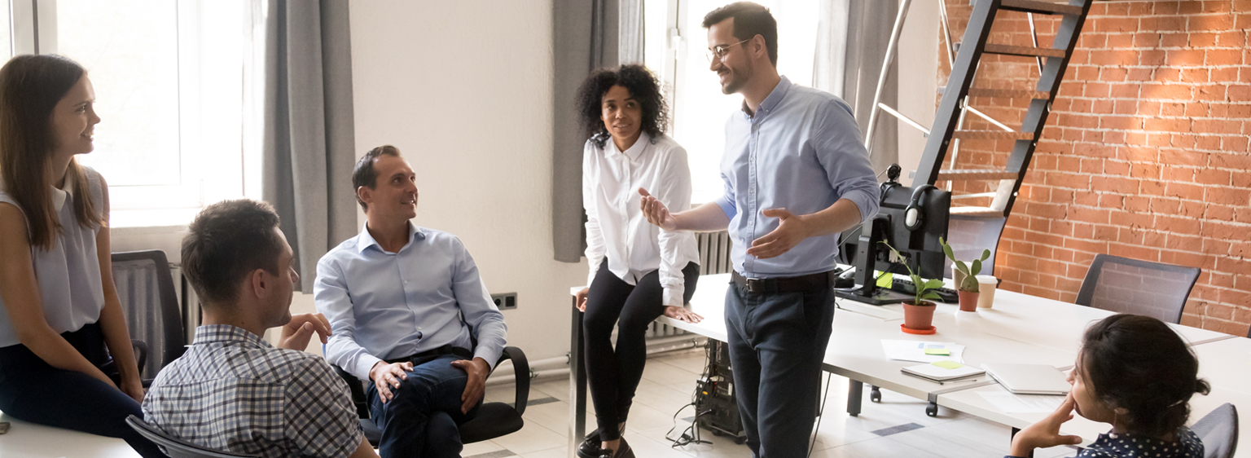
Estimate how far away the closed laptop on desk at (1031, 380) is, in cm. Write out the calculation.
Edge pixels: (987, 374), (1066, 376)
Actual span ~ 17.7 cm
Span in the image = sqrt((1066 - 987)**2 + (376 - 374)**2) = 79 px
Focal length ~ 880 px
Depth = focal length * actual span / span in the image = 880 * 17.7 / 79 = 197.2 cm
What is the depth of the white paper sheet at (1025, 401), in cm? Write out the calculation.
Edge pixels: (976, 392), (1062, 402)
Actual span ~ 18.5 cm
Span in the image = sqrt((1062 - 976)**2 + (402 - 392)**2) = 87 px
Depth = focal length * actual span / span in the image = 880 * 18.5 / 87 = 187.1 cm
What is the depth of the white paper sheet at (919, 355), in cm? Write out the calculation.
Edge pixels: (882, 348), (963, 352)
Actual span ~ 20.4 cm
Span in the image = sqrt((963 - 882)**2 + (352 - 348)**2) = 81 px
Depth = focal length * actual span / span in the image = 880 * 20.4 / 81 = 221.6 cm
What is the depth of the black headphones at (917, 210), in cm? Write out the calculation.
Edge pixels: (927, 184), (909, 230)
Actual span ~ 15.1 cm
Span in the image = sqrt((927 - 909)**2 + (230 - 184)**2) = 49 px
Depth = focal length * actual span / span in the image = 880 * 15.1 / 49 = 271.2 cm
